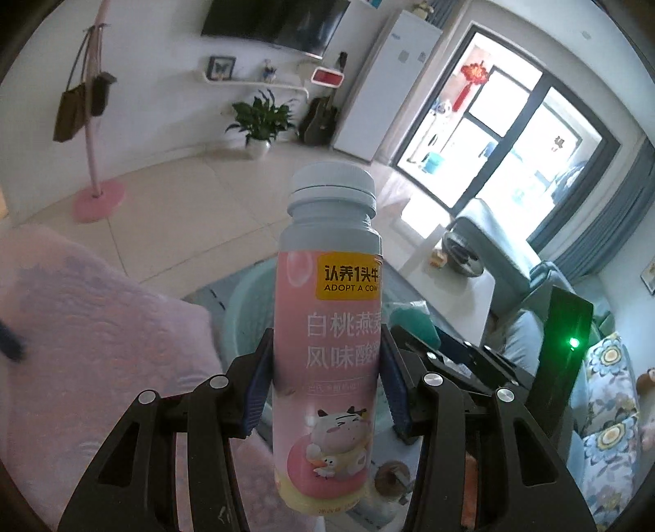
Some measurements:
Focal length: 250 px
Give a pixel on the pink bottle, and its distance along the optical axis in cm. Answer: (327, 348), 9 centimetres
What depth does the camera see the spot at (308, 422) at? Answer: about 8 centimetres
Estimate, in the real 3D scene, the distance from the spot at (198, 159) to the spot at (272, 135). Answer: about 57 centimetres
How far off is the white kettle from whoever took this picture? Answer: No white kettle in view, so I can't say.
